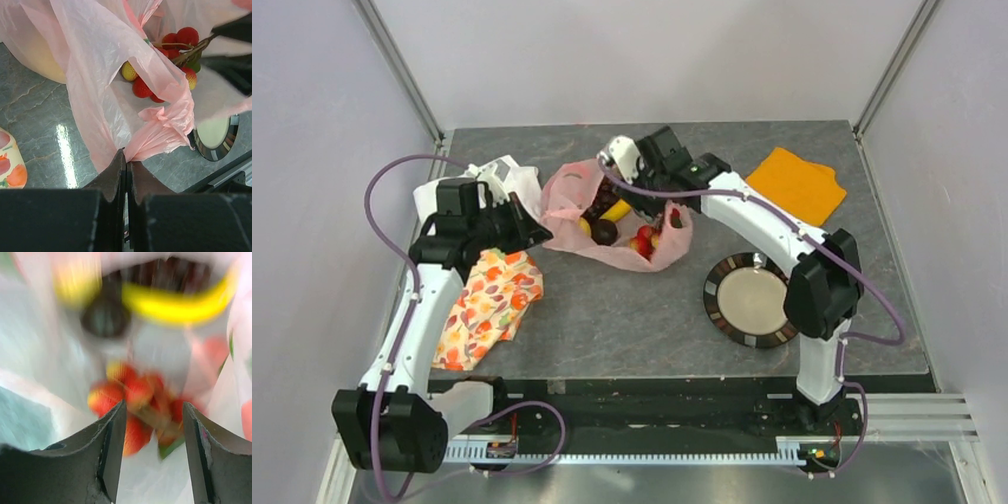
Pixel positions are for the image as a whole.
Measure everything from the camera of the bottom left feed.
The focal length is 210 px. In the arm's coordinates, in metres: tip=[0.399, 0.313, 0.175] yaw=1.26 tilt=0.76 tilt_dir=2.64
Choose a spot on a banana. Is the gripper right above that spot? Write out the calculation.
Banana: pixel (179, 304)
Spot straight below the gripper: (135, 380)
Gap right in the picture ~ 0.050 m
Gap up in the picture ~ 0.098 m
Picture right, in the arm's axes = (cos(yaw), sin(yaw)) = (cos(1.26), sin(1.26)) = (0.306, 0.952)
Picture up, in the arm's axes = (-sin(yaw), cos(yaw)) = (-0.952, 0.306)
Move = gap right * picture right + gap up * picture up = 0.050 * (0.306, 0.952) + 0.098 * (-0.952, 0.306) = (-0.078, 0.078) m
Target = tip + move = (0.399, 0.313) + (-0.078, 0.078) = (0.321, 0.391) m
Distance to move = sqrt((-0.078)**2 + 0.078**2) = 0.110 m
Lined up (within 0.02 m)? 0.110 >= 0.02, so no
